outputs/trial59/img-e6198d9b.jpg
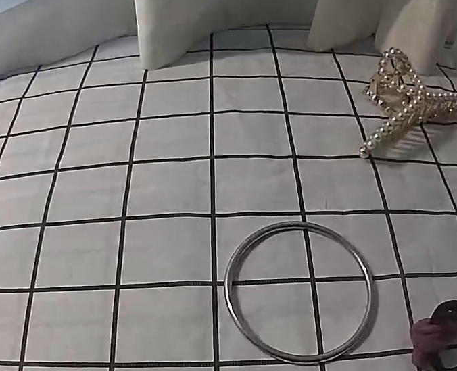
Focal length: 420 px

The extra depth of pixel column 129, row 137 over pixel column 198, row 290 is 62 millimeters.
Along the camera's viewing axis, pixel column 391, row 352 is 167 millimeters out.
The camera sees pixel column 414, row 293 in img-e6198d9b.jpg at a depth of 185 millimeters.
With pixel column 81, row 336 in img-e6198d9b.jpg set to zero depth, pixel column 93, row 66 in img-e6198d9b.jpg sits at 129 millimeters.
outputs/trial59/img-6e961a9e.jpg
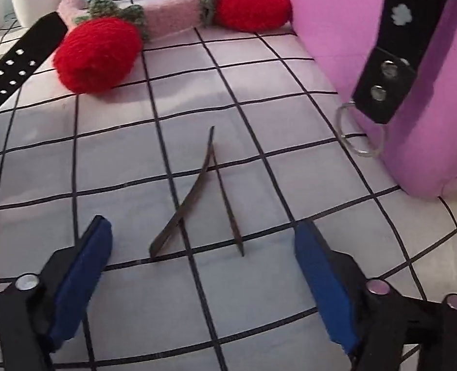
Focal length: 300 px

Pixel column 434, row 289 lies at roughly 97 millimeters from the camera.
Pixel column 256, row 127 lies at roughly 144 millimeters from the camera.
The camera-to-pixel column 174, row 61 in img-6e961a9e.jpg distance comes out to 177 millimeters.
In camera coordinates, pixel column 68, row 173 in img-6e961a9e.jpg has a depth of 121 millimeters.
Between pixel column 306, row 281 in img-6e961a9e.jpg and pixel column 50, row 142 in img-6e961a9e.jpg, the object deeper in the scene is pixel column 50, row 142 in img-6e961a9e.jpg.
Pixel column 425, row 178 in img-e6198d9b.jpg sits 232 millimeters from the camera.
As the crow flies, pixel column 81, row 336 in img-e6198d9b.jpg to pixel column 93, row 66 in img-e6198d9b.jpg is 210 millimeters.
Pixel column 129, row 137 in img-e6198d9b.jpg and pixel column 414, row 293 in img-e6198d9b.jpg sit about 184 millimeters from each other.
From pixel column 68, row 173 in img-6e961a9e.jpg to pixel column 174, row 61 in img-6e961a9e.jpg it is 102 millimeters.
